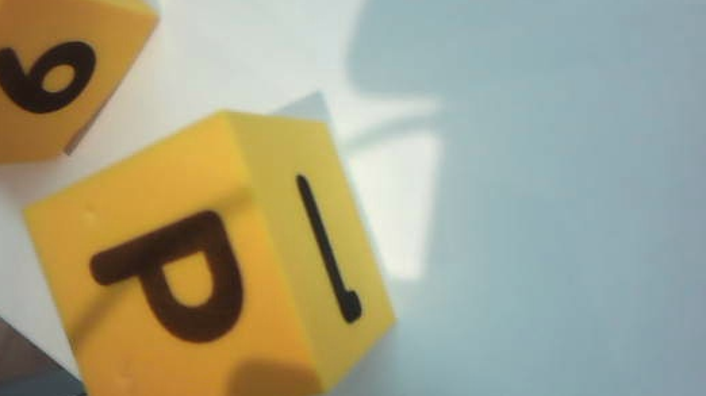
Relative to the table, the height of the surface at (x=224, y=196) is 49 millimeters.
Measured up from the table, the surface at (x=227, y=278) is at 50 millimeters.
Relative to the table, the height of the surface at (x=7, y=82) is 37 millimeters.
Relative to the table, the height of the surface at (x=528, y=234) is 0 millimeters.
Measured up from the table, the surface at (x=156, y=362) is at 50 millimeters.
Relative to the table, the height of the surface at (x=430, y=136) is 0 millimeters.
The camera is 141 millimeters above the table.
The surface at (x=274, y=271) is 49 millimeters above the table.
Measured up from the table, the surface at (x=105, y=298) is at 50 millimeters.
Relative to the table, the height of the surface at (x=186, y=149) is 50 millimeters.
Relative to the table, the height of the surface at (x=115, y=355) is 50 millimeters.
